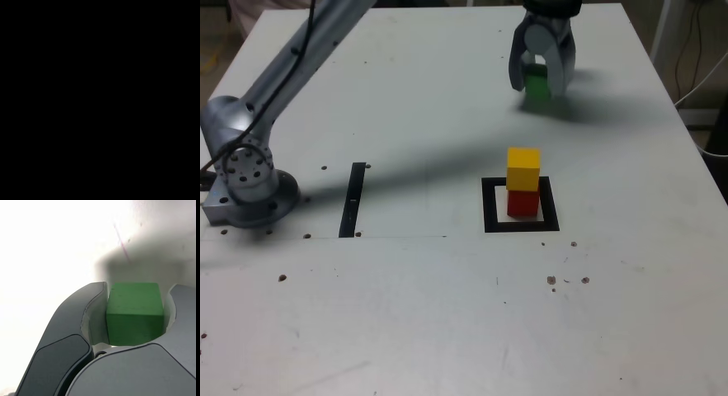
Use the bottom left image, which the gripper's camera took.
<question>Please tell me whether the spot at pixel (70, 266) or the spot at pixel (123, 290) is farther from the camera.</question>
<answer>spot at pixel (70, 266)</answer>
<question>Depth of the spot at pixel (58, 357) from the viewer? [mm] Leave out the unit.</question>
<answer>68</answer>
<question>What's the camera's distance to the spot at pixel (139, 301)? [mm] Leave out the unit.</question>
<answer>113</answer>
